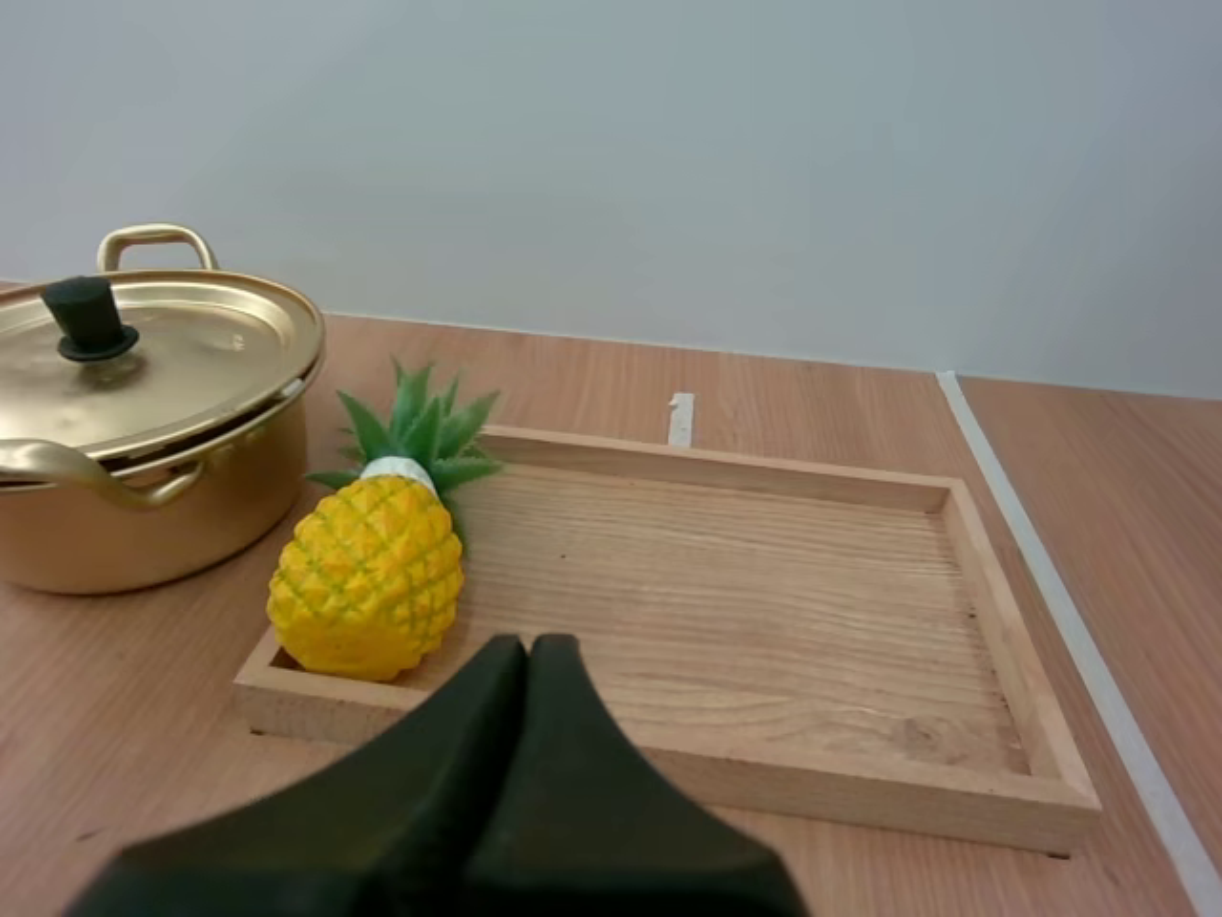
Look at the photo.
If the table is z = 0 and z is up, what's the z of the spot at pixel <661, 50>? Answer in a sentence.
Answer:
Its height is 17.0 cm.
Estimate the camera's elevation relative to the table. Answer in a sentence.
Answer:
It's 21.9 cm up.
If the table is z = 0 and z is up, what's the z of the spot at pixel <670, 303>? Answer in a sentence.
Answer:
Its height is 3.0 cm.
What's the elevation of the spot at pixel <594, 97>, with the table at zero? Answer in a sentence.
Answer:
Its height is 14.5 cm.
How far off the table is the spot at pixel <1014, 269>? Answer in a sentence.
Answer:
It's 7.1 cm up.
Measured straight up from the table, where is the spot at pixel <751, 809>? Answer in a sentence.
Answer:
It's 0.0 cm up.
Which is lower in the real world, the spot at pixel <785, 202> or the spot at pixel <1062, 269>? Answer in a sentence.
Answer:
It's the spot at pixel <1062, 269>.
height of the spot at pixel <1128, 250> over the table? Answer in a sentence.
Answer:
Its height is 8.7 cm.
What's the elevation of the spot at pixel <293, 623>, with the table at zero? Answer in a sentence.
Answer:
It's 4.8 cm up.
